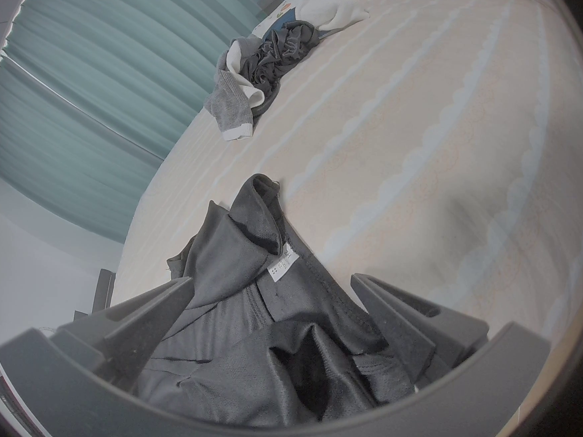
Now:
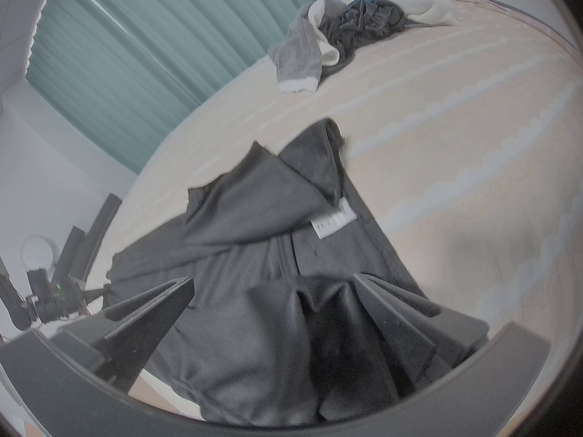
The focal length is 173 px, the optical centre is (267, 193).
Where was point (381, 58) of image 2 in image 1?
[301, 82]
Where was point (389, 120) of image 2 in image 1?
[313, 152]
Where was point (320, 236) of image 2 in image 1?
[275, 280]
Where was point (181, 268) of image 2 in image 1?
[183, 331]
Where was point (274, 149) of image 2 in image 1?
[228, 204]
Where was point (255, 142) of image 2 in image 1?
[211, 202]
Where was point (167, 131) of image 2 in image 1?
[140, 193]
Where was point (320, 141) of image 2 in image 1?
[254, 199]
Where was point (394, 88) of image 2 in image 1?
[315, 114]
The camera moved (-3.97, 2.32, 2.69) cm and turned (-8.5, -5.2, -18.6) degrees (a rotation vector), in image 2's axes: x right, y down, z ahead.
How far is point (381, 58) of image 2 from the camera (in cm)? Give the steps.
In image 1: (301, 82)
Lens distortion: too large to triangulate
Depth by eye ≈ 21.1 cm
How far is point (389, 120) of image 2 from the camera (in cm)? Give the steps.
In image 1: (313, 152)
Lens distortion: too large to triangulate
Depth by eye ≈ 14.3 cm
